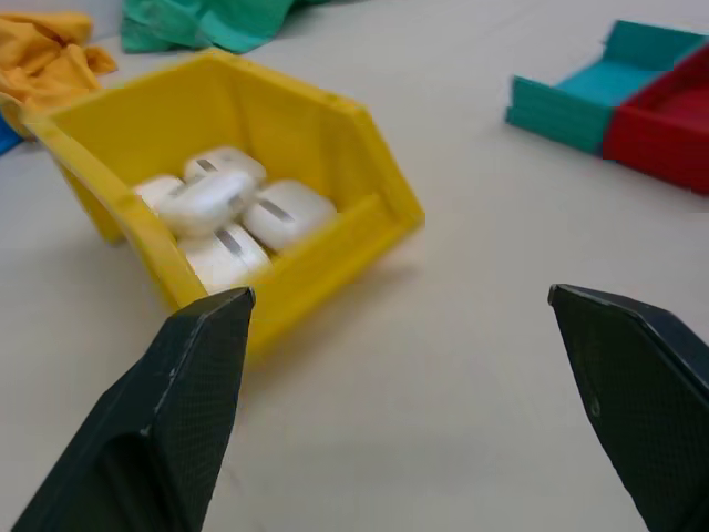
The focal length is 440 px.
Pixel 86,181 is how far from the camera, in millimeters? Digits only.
174

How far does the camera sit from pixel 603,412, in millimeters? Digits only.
80

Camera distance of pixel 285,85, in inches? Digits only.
8.8

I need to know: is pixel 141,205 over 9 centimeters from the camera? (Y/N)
Y

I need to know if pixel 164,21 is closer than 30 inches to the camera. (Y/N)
Y

